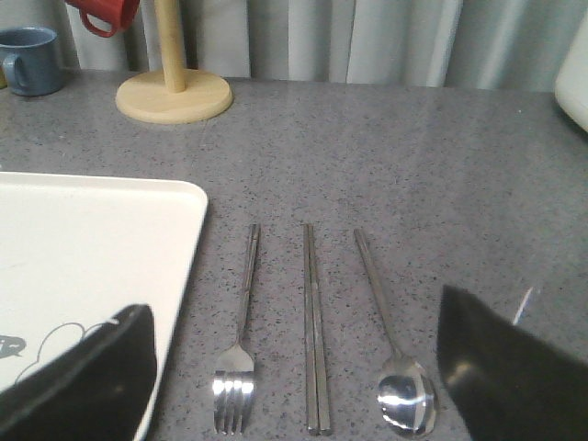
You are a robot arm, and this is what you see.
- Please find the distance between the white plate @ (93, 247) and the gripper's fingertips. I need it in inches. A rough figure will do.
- approximately 12 inches
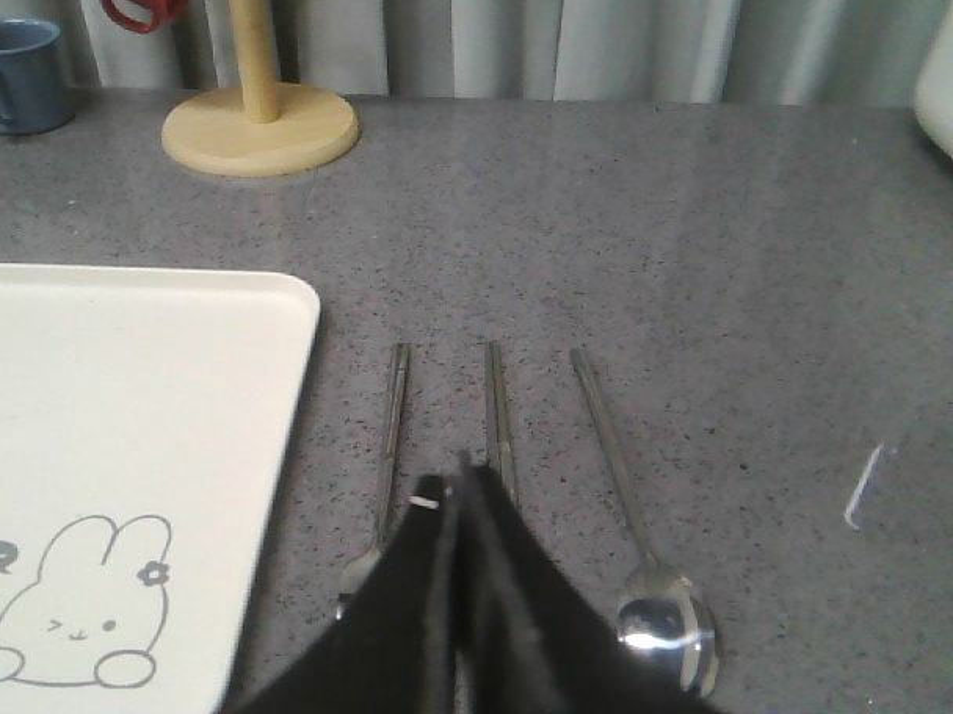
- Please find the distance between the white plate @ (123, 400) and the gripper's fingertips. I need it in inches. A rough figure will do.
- approximately 12 inches
